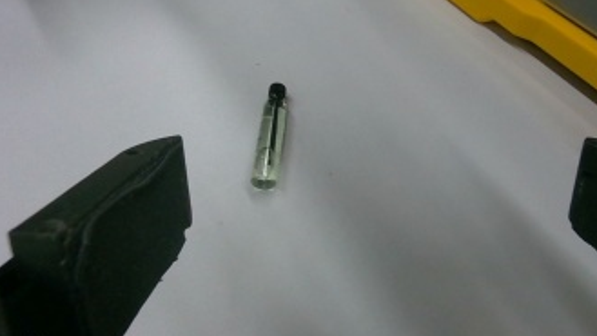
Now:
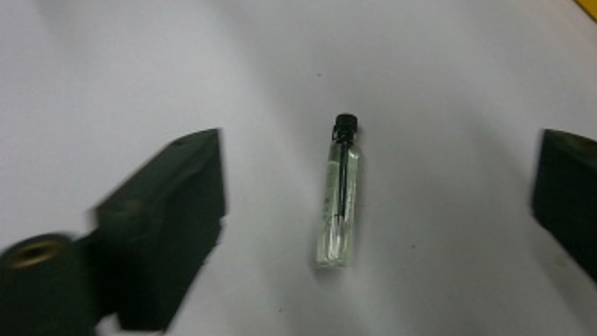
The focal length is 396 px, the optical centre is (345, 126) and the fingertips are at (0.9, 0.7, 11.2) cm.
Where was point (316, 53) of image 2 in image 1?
[256, 50]
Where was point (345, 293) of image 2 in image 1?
[275, 208]
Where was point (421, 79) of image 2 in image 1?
[340, 64]
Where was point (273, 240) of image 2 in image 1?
[216, 173]
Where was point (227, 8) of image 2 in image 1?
[187, 23]
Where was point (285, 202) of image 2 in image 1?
[228, 149]
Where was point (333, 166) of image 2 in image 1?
[266, 119]
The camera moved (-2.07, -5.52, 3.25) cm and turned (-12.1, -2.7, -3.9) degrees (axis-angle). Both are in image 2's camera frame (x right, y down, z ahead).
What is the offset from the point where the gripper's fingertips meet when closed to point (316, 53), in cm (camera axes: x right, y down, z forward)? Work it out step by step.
Match in image 1: (256, 50)
Lens distortion: small
Without the rotation = (256, 50) rotated by (12.1, 2.7, 3.9) degrees = (279, -46)
Parallax in y = -46 - 53 = -99 px
Pixels from centre = -46 - 126 = -172 px
Depth = (focal length * move down - pixels from centre * move ahead) / parallax = (396 * (-5.52) - (-172) * 3.25) / (-99) = (-2185.92 - (-559)) / (-99) = -1626.92 / (-99) = 16.4 cm
Right of the camera = (x - centre x) * depth / focal length = (316 - 345) * 16.4 / 396 = -1.2 cm
Down from the camera = (y - centre y) * depth / focal length = (53 - 126) * 16.4 / 396 = -3.0 cm
From the fingertips = (right, down, depth) - fingertips = (-1.2, -3.0, 16.4) - (0.9, 0.7, 11.2) = (-2.1, -3.7, 5.2) cm
Is that point where the fingertips would close? no
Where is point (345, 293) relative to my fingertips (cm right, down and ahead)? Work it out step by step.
Match in image 1: (275, 208)
Lens distortion: small
Without the rotation = (275, 208) rotated by (12.1, 2.7, 3.9) degrees = (293, 119)
Parallax in y = 119 - 293 = -174 px
Pixels from centre = 119 - 126 = -7 px
Depth = (focal length * move down - pixels from centre * move ahead) / parallax = (396 * (-5.52) - (-7) * 3.25) / (-174) = (-2185.92 - (-22.75)) / (-174) = -2163.17 / (-174) = 12.4 cm
Right of the camera = (x - centre x) * depth / focal length = (345 - 345) * 12.4 / 396 = 0.0 cm
Down from the camera = (y - centre y) * depth / focal length = (293 - 126) * 12.4 / 396 = 5.2 cm
From the fingertips = (right, down, depth) - fingertips = (0.0, 5.2, 12.4) - (0.9, 0.7, 11.2) = (-0.9, 4.5, 1.2) cm
Is that point where the fingertips would close? no
